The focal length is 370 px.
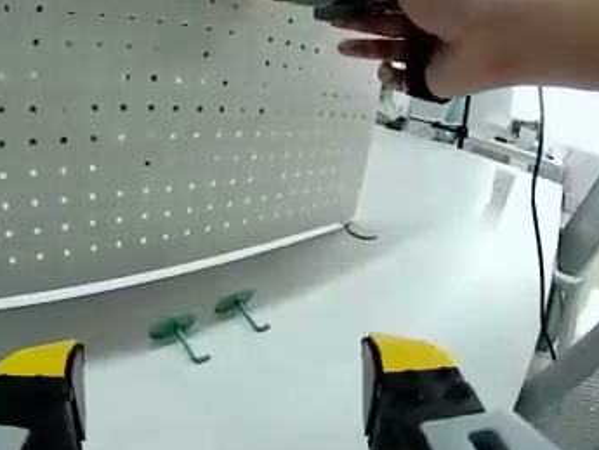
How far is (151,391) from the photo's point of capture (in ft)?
0.772

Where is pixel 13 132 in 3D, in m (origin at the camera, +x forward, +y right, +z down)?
(0.204, -0.209, -0.063)

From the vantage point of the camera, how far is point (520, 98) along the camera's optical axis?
454.9cm

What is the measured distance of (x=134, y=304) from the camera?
320 mm

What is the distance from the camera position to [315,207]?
52.3cm

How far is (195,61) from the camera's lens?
0.968 ft

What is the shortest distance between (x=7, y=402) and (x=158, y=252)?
0.998ft

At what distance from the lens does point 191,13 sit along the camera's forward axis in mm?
271

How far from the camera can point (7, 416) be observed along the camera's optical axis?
0.056 meters

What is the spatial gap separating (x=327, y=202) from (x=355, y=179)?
0.070 m

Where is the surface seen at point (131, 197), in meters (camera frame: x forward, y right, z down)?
(0.306, -0.151, -0.023)

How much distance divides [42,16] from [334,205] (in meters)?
0.458

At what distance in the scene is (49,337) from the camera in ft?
0.805

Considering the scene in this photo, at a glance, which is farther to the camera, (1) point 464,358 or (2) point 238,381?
(1) point 464,358

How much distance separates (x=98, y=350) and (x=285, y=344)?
16.1 cm

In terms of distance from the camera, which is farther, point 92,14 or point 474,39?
point 92,14

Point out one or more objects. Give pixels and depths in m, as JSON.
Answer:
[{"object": "pegboard", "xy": [59, 79], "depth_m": 0.215}, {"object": "white desk", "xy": [233, 426], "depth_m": 0.228}]

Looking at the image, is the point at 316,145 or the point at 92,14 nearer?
the point at 92,14
